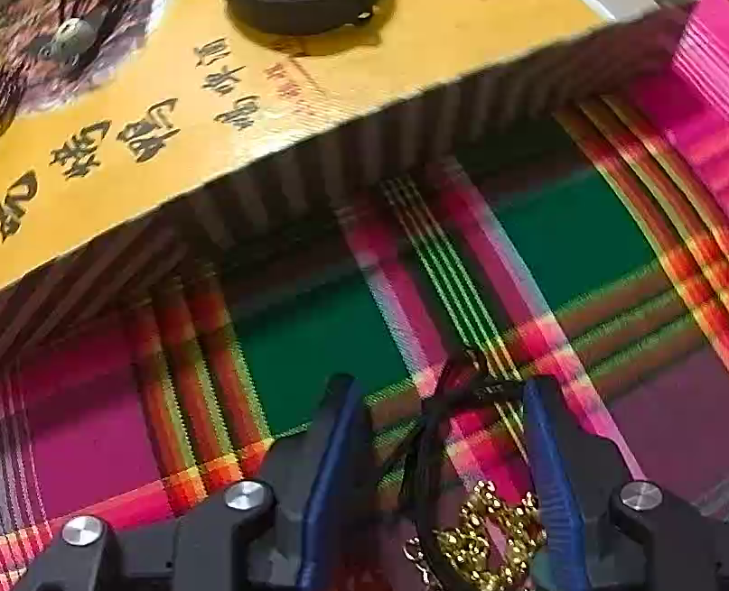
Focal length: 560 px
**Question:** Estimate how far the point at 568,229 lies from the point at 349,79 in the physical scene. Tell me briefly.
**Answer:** Close to 85 millimeters.

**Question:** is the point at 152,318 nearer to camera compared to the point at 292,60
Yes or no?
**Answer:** Yes

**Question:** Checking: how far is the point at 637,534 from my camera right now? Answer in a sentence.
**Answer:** The camera is 69 millimeters from the point at 637,534.

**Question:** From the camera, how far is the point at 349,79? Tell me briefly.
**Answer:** Roughly 172 millimeters.

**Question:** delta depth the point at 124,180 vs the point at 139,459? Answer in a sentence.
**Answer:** Depth difference is 33 millimeters.

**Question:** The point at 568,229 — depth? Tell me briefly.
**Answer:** 146 millimeters or so.

